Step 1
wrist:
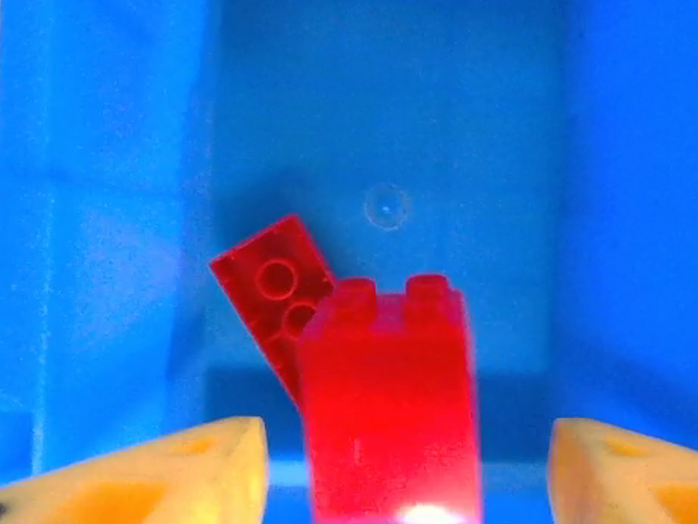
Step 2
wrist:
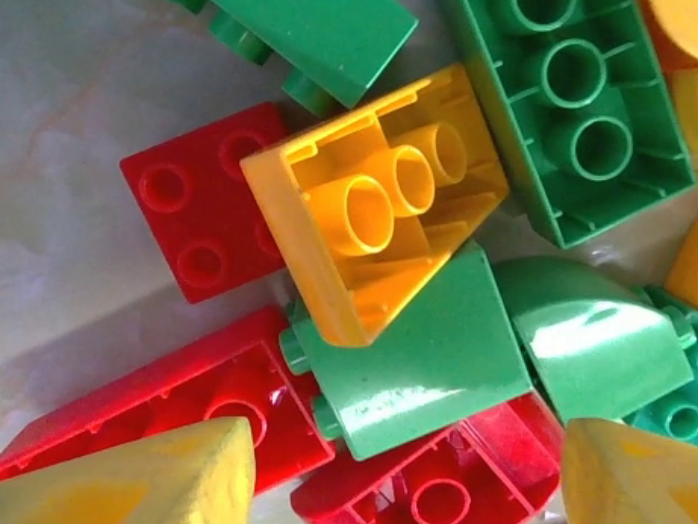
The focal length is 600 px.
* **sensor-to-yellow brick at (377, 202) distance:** 10.0 centimetres
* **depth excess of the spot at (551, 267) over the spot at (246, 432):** 3.6 centimetres
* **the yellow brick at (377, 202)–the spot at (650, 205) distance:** 5.8 centimetres
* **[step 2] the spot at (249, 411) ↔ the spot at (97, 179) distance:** 6.1 centimetres
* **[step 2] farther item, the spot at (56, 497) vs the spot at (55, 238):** The spot at (55, 238)
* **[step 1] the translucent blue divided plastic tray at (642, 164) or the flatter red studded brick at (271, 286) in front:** The translucent blue divided plastic tray
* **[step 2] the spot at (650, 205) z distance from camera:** 11.5 centimetres
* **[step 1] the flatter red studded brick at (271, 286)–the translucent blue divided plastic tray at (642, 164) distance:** 11.6 centimetres
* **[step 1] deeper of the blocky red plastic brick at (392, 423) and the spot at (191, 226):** The spot at (191, 226)
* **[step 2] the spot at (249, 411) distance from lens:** 12.9 centimetres
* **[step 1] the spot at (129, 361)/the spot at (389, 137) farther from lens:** The spot at (389, 137)
